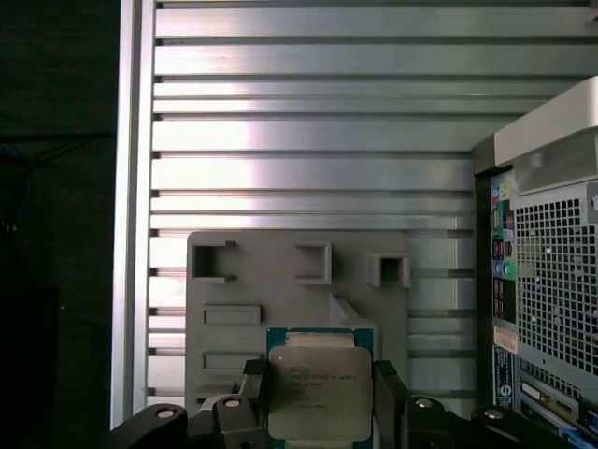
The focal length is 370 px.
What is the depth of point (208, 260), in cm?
36.7
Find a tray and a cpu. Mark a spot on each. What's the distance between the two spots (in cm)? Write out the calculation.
Tray: pixel (281, 282), depth ≈ 36.5 cm
Cpu: pixel (315, 394), depth ≈ 15.0 cm
Gap in the image plane ≈ 2.7 cm
Depth gap = 36.5 − 15.0 = 21.5 cm
Total distance = √(gap in the image plane² + depth gap²) = √(2.7² + 21.5²) = 21.7 cm
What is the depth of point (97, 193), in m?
1.220
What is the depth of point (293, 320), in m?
0.363
